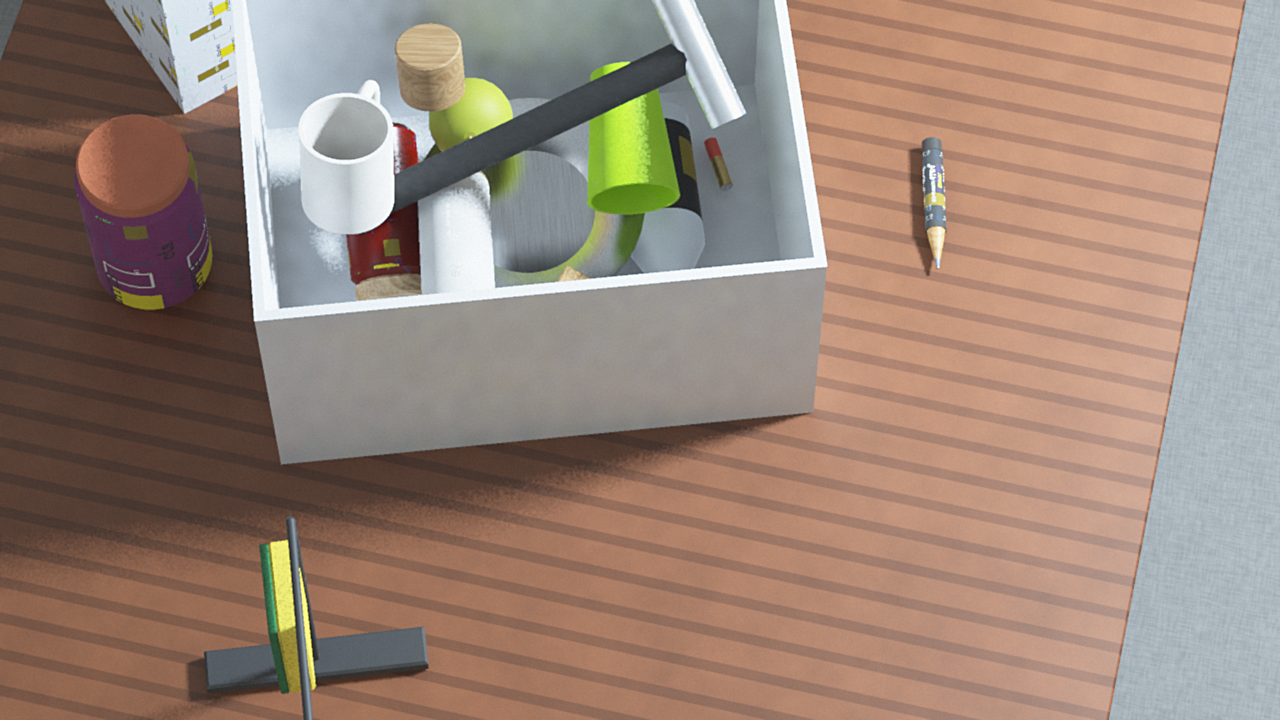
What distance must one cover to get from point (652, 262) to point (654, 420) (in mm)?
121

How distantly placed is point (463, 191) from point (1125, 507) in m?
0.543

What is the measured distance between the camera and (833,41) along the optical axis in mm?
2931

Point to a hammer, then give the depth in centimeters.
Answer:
[588, 105], 265.0 centimeters

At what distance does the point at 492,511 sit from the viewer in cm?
273.2

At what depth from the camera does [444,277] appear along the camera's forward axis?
266.8cm

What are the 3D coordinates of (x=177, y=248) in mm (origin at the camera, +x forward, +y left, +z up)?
(2746, 344, 83)

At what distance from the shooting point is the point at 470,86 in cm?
276.8

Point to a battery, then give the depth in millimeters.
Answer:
(718,164), 2860 millimeters

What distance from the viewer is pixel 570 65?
112.38 inches

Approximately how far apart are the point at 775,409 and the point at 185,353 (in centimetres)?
44.9

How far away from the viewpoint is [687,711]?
2657 mm

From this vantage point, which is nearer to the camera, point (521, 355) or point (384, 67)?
point (521, 355)

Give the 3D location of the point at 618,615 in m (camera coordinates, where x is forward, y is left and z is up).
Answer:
(2.693, 0.016, -0.186)

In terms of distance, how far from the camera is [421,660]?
8.734 ft

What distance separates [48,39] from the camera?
2.930m

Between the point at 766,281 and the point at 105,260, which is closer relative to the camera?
the point at 766,281

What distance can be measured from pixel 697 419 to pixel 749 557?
11.7 centimetres
